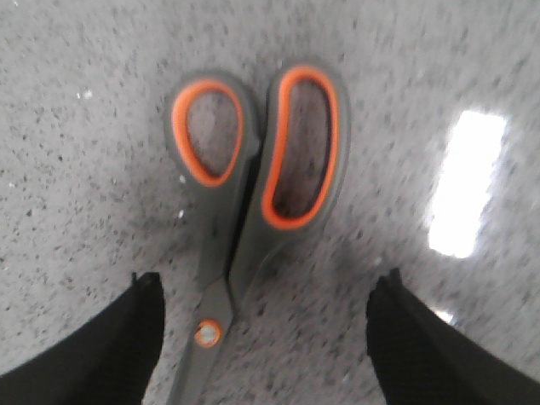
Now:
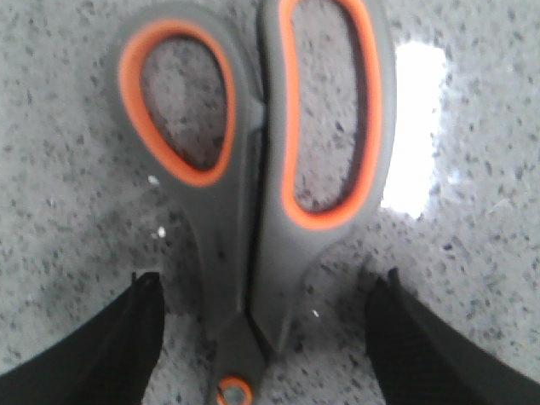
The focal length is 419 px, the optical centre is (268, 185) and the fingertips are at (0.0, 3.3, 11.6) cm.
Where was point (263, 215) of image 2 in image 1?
[248, 212]
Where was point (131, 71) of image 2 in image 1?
[181, 107]
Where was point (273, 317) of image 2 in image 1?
[242, 283]
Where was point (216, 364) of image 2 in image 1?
[200, 310]
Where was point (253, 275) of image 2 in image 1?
[234, 252]
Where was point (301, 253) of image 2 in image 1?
[268, 242]
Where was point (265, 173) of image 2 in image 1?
[254, 185]
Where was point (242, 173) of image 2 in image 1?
[238, 182]
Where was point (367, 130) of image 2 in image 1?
[326, 168]
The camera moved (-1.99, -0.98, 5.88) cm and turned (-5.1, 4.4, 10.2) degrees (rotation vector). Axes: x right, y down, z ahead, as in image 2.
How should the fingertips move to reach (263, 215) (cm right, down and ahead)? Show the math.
In image 1: (248, 212)
Lens distortion: small
With the camera's turn undone = (248, 212) rotated by (5.1, -4.4, -10.2) degrees = (218, 181)
Disparity in x = 218 - 263 = -45 px
Pixels from centre = 218 - 268 = -50 px
Depth = (focal length * move right - pixels from centre * move ahead) / disparity = (419 * (-1.99) - (-50) * 5.88) / (-45) = (-833.81 - (-294)) / (-45) = -539.81 / (-45) = 12.0 cm
Right of the camera = (x - centre x) * depth / focal length = (263 - 268) * 12.0 / 419 = -0.1 cm
Down from the camera = (y - centre y) * depth / focal length = (215 - 185) * 12.0 / 419 = 0.9 cm
Offset = (right, down, depth) - fingertips = (-0.1, 0.9, 12.0) - (0.0, 3.3, 11.6) = (-0.1, -2.4, 0.4) cm
Would closing now pinch that exact spot? no
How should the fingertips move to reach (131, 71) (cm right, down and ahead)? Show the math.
In image 1: (181, 107)
Lens distortion: small
With the camera's turn undone = (181, 107) rotated by (5.1, -4.4, -10.2) degrees = (128, 86)
Disparity in y = 86 - 71 = 15 px
Pixels from centre = 86 - 185 = -99 px
Depth = (focal length * move down - pixels from centre * move ahead) / disparity = (419 * (-0.98) - (-99) * 5.88) / 15 = (-410.62 - (-582.12)) / 15 = 171.5 / 15 = 11.4 cm
Right of the camera = (x - centre x) * depth / focal length = (131 - 268) * 11.4 / 419 = -3.7 cm
Down from the camera = (y - centre y) * depth / focal length = (71 - 185) * 11.4 / 419 = -3.1 cm
Offset = (right, down, depth) - fingertips = (-3.7, -3.1, 11.4) - (0.0, 3.3, 11.6) = (-3.7, -6.4, -0.2) cm
Would closing now pinch that exact spot? no
